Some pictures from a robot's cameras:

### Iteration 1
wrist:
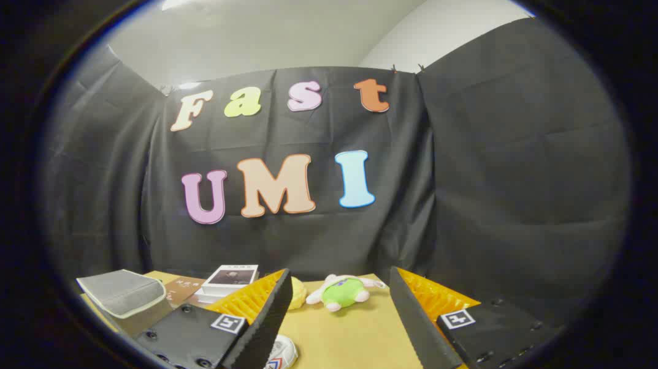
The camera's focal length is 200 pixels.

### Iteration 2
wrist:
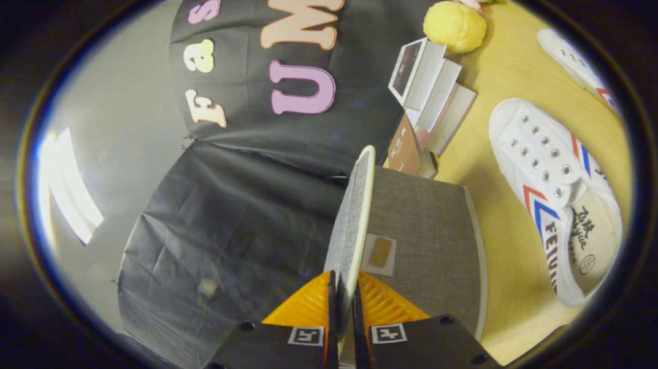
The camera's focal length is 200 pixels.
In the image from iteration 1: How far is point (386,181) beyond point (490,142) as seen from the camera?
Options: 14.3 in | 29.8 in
14.3 in

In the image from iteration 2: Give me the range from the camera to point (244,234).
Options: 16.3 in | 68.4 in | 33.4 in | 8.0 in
33.4 in

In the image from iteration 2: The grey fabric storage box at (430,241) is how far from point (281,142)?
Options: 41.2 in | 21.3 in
41.2 in

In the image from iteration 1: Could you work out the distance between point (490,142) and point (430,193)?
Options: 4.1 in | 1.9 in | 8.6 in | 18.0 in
18.0 in

